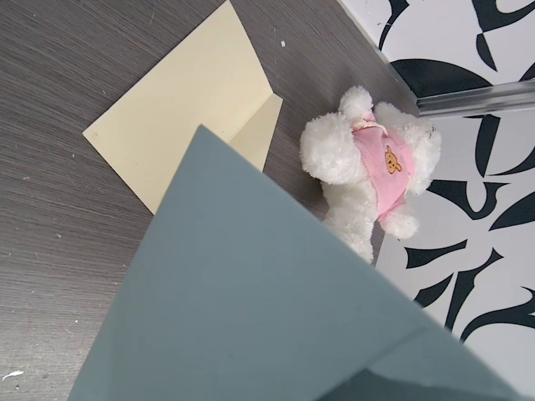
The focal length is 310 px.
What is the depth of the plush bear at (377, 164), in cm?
45.4
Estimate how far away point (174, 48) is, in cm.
31.6
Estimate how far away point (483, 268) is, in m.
0.560
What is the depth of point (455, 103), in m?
0.617
